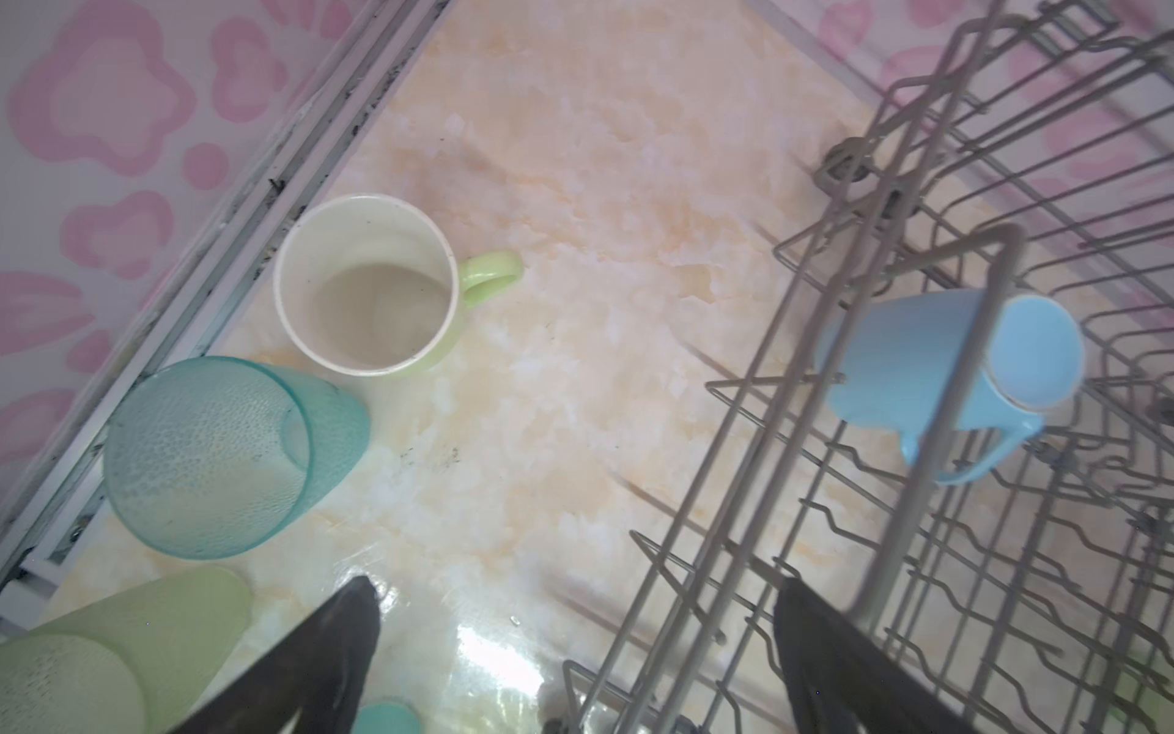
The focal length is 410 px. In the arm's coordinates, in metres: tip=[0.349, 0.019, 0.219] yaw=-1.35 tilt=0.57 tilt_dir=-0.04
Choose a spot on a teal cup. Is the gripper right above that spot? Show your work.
Teal cup: at (234, 439)
Spot straight below the gripper: (519, 467)
Error right in the picture ≈ -0.127 m
Error up in the picture ≈ 0.029 m
Picture right, in the arm's axes = (cos(yaw), sin(yaw)) = (cos(-1.35), sin(-1.35)) = (0.219, -0.976)
Picture up, in the arm's axes = (-sin(yaw), cos(yaw)) = (0.976, 0.219)
Move = error right × picture right + error up × picture up = -0.127 × (0.219, -0.976) + 0.029 × (0.976, 0.219) = (0.000, 0.130) m
Target = tip + move = (0.349, 0.019) + (0.000, 0.130) = (0.349, 0.149) m
Distance to move = √(0.000² + 0.130²) = 0.130 m
Lined up (within 0.02 m)? 0.130 ≥ 0.02, so no
